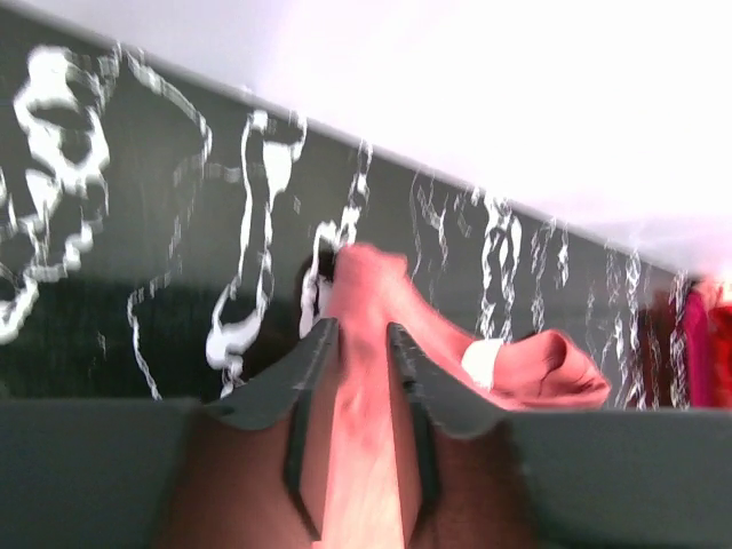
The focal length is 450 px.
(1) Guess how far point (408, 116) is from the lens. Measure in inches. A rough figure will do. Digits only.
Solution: 8
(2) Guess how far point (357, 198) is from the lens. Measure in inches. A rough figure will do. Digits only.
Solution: 8
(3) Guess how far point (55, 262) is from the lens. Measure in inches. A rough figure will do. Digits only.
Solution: 5
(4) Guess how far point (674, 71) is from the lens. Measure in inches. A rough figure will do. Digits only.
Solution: 6
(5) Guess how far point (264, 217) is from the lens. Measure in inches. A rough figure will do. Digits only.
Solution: 7
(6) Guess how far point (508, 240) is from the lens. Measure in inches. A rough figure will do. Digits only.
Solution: 12
